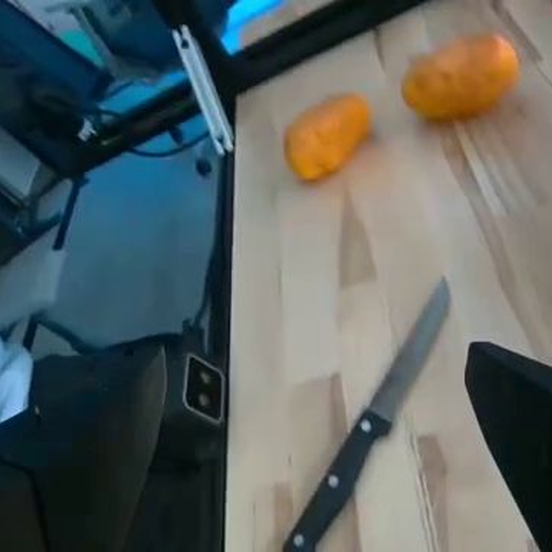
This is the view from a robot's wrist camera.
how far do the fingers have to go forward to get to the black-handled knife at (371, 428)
roughly 166 millimeters
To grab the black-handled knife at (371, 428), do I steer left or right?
right
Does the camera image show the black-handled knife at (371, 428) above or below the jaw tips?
below
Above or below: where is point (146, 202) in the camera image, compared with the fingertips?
above
